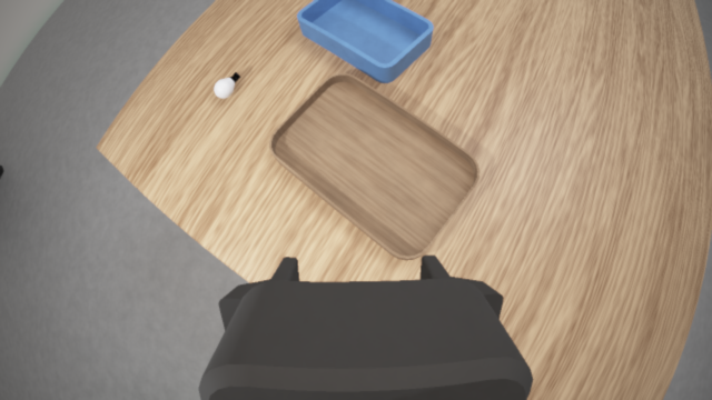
Which has more distance from the camera: pixel (592, 2) or the tray seen at (376, 163)? Answer in a sentence.
For the tray seen at (376, 163) versus pixel (592, 2), the deeper object is pixel (592, 2).
Depth estimate for pixel (72, 353), please. Answer in a sentence.
Looking through the camera, pixel (72, 353) is about 124.3 cm away.
For pixel (135, 111) and pixel (317, 179), whose distance to the camera is larger? Answer in a sentence.
Between pixel (135, 111) and pixel (317, 179), the one lying at greater depth is pixel (135, 111).
From where the camera stands, is the bulb seen at (226, 86) or pixel (27, 333) closer? Answer in a sentence.
In this photo, of the bulb seen at (226, 86) and pixel (27, 333), the one closer to the camera is the bulb seen at (226, 86).
In this picture, how far from the camera is pixel (487, 29)? Answer in a sentence.
Pixel (487, 29) sits 48.8 cm from the camera.
what depth is pixel (90, 232) at
Answer in a sentence.
The estimated depth of pixel (90, 232) from the camera is 142.7 cm.
